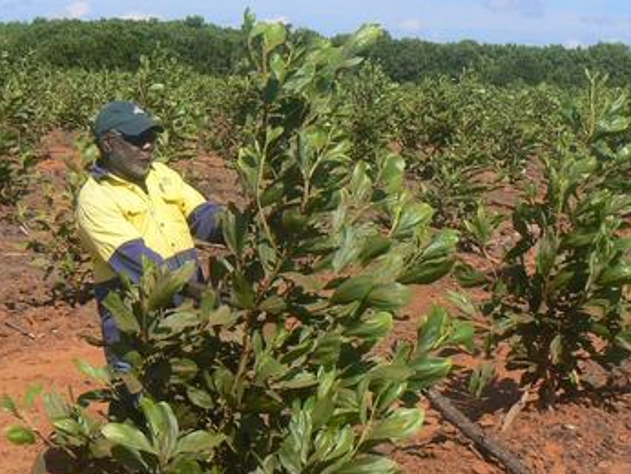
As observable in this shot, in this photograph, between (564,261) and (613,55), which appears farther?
(613,55)

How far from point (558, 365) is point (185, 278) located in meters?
2.93

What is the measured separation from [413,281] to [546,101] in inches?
704

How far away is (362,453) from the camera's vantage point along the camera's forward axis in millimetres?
3635

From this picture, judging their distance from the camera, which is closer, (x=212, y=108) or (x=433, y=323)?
(x=433, y=323)

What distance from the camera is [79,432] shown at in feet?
12.6

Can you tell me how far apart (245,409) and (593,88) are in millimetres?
3277

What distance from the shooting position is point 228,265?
3.73m

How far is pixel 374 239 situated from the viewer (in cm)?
350

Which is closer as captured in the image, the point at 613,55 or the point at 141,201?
the point at 141,201

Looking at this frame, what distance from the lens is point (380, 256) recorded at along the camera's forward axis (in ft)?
12.0

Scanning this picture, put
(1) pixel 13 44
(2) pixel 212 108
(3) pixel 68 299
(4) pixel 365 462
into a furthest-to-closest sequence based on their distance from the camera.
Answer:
(1) pixel 13 44 → (2) pixel 212 108 → (3) pixel 68 299 → (4) pixel 365 462

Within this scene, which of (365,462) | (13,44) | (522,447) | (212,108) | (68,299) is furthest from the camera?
(13,44)

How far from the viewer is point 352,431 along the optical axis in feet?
11.8

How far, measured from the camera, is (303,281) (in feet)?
11.5

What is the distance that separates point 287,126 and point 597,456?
283 cm

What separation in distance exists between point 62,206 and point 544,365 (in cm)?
396

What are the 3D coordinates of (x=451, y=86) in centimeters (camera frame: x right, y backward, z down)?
(169, -1401, -187)

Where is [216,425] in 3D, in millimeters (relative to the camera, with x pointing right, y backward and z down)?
(-337, -3843, 640)

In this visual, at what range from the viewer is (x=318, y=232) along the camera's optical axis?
11.8ft

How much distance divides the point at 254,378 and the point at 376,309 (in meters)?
0.45

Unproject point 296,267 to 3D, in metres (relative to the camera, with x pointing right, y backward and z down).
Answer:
(-0.06, -3.65, 0.10)

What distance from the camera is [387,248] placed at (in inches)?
140
